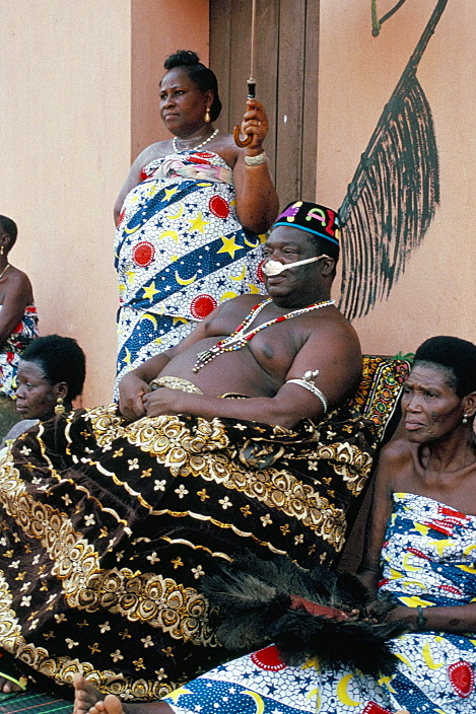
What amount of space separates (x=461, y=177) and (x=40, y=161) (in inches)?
133

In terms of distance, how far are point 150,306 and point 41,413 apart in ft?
2.14

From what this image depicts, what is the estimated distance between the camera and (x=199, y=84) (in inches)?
164

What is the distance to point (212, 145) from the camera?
4198mm

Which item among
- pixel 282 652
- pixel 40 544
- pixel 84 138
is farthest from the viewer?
pixel 84 138

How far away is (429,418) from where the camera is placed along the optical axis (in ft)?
9.68

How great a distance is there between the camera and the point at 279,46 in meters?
5.04

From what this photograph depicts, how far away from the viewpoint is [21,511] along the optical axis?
3356mm

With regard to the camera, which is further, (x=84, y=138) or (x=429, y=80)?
(x=84, y=138)

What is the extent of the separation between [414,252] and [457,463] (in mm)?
1196

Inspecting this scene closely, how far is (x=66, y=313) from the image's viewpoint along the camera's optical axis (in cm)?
611

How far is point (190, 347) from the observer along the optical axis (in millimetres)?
3649

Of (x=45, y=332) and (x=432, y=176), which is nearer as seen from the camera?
(x=432, y=176)

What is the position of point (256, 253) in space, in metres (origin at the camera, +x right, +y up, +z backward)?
(0.08, 0.44, -4.13)

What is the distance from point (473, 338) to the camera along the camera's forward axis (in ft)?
12.1

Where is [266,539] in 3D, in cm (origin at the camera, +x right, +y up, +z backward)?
(9, -57, -308)

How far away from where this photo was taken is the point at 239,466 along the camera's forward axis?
3.09m

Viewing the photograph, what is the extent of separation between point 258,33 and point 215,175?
1482mm

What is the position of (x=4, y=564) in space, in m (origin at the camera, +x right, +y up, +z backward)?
(-0.81, -0.72, -3.41)

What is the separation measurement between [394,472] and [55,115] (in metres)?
3.90

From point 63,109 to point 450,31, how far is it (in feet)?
9.69

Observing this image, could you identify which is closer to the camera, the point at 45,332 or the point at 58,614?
the point at 58,614

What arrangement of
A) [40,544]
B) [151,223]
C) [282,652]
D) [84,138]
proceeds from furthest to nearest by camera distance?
[84,138] → [151,223] → [40,544] → [282,652]
